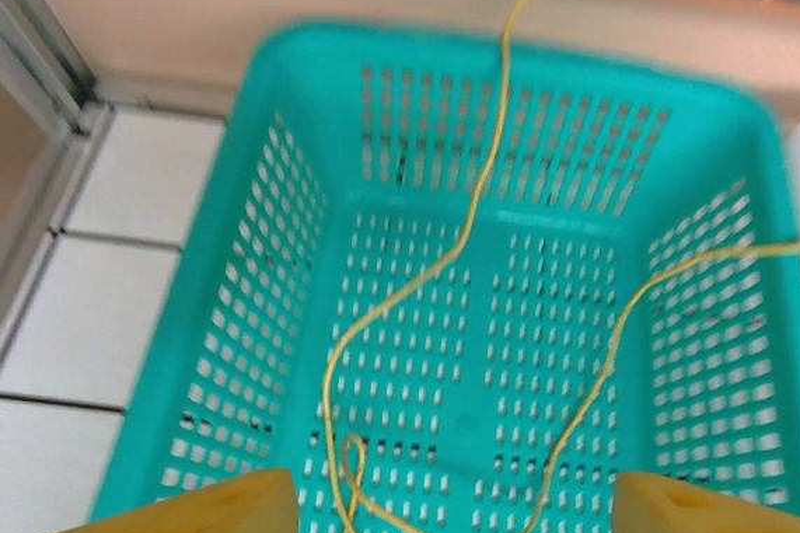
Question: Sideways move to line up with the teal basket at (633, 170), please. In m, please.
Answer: Should be 0.107 meters right.

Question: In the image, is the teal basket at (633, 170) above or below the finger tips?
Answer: The teal basket at (633, 170) appears above the finger tips in the image.

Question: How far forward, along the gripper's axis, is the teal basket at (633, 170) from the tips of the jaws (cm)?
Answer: Something like 25.3 centimeters.

